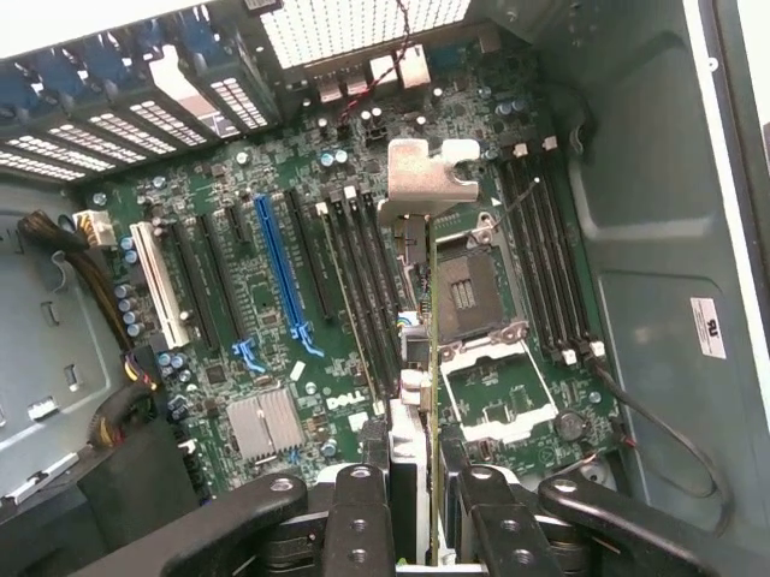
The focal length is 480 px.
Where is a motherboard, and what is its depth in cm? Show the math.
Position in the image: (282, 309)
Edge pixels: (161, 373), (579, 230)
Span in pixels = sqrt((579 - 161)^2 + (373 - 230)^2) = 442 px
Physical span ≈ 30.4 cm
Distance = focal length * physical span / span in pixels = 480 * 30.4 / 442 = 33.0 cm
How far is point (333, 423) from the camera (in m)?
0.34
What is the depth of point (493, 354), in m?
0.32
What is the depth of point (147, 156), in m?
0.30
